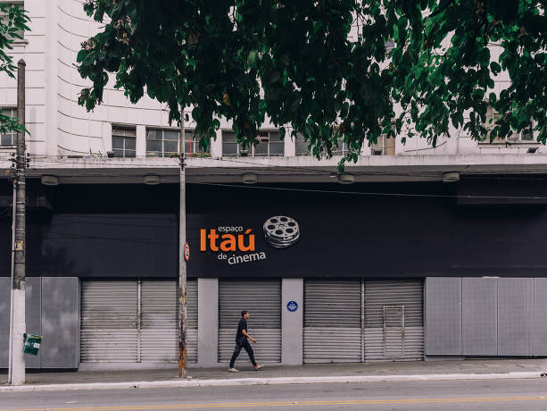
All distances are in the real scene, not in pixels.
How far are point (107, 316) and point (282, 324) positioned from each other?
17.1ft

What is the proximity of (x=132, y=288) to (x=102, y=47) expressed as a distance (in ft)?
38.1

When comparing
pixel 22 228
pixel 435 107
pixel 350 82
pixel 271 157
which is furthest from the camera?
pixel 271 157

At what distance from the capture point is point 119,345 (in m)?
16.3

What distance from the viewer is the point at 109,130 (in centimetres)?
1674

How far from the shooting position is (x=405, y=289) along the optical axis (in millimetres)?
16718

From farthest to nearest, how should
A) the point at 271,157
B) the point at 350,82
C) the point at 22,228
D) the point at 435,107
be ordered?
the point at 271,157 → the point at 22,228 → the point at 435,107 → the point at 350,82

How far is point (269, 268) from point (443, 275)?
512 centimetres

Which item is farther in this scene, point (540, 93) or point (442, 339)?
point (442, 339)

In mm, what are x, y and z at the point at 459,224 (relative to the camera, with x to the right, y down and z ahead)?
(5500, 567, 16697)

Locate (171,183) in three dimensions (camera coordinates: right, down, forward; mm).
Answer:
(-3077, -661, 16626)

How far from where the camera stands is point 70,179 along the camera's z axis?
633 inches

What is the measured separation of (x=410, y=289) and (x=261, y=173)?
564cm

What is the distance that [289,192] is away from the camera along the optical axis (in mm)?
16798

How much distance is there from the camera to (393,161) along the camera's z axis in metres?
15.5

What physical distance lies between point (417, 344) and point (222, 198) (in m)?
7.18

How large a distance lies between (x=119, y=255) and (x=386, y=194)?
27.0 ft

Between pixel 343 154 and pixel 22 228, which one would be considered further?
pixel 343 154

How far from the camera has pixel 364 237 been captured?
657 inches

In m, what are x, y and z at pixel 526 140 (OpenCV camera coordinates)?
(7.31, -1.87, 16.31)

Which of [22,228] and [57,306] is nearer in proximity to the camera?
[22,228]

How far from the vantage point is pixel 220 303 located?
649 inches

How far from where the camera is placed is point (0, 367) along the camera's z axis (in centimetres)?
1597
